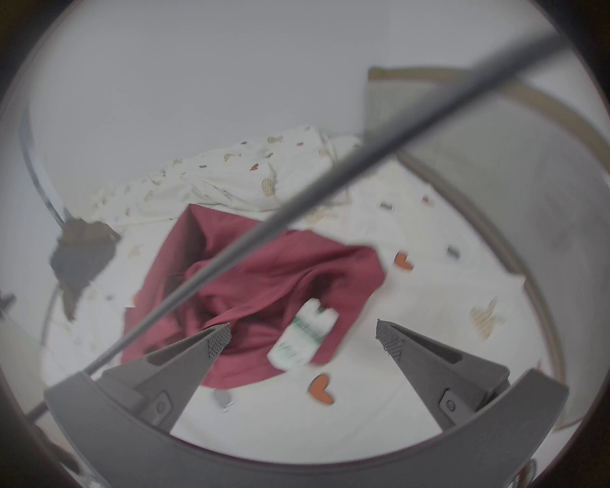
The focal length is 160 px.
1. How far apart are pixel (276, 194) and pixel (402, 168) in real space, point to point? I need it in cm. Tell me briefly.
Pixel (276, 194) and pixel (402, 168) are 49.8 cm apart.
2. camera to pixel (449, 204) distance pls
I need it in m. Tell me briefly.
Pixel (449, 204) sits 0.382 m from the camera.
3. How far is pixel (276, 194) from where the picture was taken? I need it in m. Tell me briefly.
From where the picture was taken, pixel (276, 194) is about 0.398 m away.
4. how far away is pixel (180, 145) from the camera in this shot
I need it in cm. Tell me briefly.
The camera sees pixel (180, 145) at a depth of 74.5 cm.
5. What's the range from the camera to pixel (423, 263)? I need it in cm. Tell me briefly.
The camera is separated from pixel (423, 263) by 27.0 cm.
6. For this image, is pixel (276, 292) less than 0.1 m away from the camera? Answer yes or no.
no
